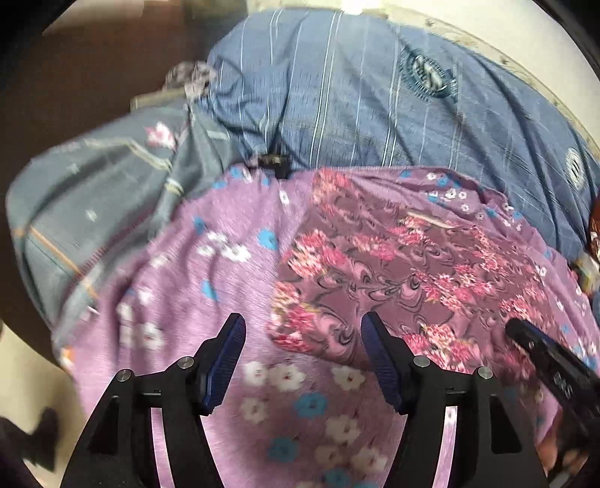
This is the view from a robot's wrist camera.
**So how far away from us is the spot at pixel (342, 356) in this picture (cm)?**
16.4

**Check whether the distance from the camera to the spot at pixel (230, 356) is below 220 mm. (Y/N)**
Y

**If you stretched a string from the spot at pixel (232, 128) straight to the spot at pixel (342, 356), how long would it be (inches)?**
19.2

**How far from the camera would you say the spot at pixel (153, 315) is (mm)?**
168

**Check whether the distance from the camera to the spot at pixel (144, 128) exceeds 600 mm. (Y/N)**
N

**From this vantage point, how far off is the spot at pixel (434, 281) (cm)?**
22.1

